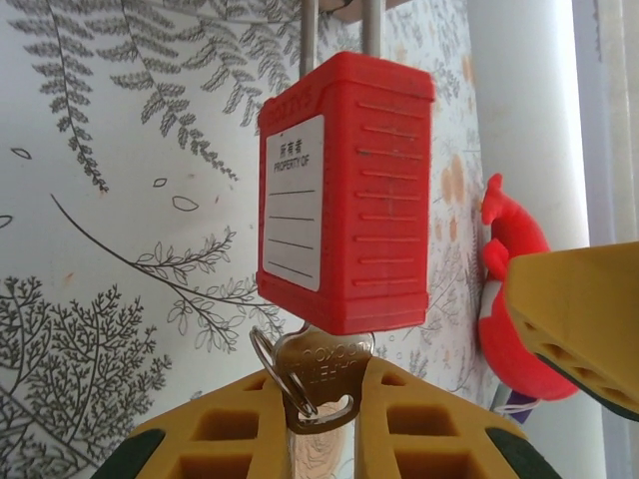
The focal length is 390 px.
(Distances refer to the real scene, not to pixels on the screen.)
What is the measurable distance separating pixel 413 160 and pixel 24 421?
0.089 metres

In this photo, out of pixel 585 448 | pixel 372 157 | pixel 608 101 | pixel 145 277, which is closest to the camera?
pixel 372 157

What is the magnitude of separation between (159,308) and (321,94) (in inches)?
2.70

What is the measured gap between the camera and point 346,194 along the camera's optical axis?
0.065m

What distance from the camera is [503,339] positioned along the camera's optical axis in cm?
36.0

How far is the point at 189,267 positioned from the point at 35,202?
4.1cm

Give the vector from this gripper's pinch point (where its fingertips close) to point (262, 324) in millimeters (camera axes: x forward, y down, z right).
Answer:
(40, -6, -20)

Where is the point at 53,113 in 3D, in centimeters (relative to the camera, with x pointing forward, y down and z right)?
(8.3, -2.7, -5.6)

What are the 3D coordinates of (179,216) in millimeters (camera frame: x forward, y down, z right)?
(108, -7, -37)

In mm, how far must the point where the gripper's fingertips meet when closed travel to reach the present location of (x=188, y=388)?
40

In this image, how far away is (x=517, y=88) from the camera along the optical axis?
51.3cm

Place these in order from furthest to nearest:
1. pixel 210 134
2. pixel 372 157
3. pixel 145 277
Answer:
pixel 210 134
pixel 145 277
pixel 372 157

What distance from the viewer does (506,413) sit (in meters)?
0.367

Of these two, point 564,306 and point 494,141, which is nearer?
point 564,306

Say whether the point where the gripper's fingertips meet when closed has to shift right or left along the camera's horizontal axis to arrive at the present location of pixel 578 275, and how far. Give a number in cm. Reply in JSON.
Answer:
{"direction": "right", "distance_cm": 7.8}

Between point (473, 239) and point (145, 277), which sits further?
point (473, 239)

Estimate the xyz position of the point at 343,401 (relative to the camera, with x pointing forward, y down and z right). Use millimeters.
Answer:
(92, 38, 7)

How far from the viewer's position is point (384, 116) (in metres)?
0.067

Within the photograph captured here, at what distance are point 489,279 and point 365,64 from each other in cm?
39.6

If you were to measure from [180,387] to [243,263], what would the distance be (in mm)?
41

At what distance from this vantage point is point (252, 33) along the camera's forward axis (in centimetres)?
13.7

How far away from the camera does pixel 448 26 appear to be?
0.376 m

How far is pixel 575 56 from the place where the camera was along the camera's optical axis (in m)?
0.477

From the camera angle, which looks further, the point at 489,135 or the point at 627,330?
the point at 489,135

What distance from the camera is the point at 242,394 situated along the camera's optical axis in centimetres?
7.6

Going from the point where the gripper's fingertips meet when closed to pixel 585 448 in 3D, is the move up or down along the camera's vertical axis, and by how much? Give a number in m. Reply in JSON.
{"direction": "down", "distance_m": 0.251}

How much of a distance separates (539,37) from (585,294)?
50.6 centimetres
